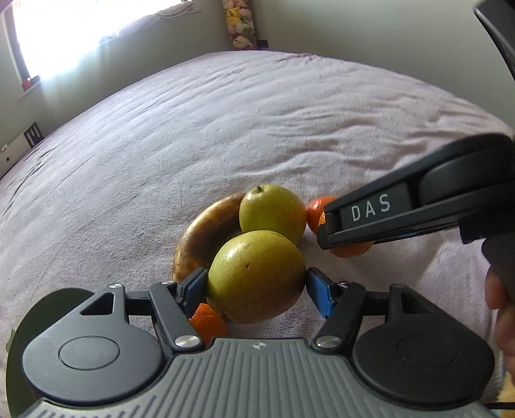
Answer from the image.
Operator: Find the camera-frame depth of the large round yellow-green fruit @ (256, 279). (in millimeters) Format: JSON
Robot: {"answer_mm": 121}
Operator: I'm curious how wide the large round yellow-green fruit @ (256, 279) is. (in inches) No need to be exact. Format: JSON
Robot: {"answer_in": 2}
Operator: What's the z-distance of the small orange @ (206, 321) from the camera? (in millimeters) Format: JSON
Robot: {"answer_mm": 170}
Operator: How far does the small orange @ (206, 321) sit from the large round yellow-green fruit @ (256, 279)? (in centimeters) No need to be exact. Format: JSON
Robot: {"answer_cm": 8}
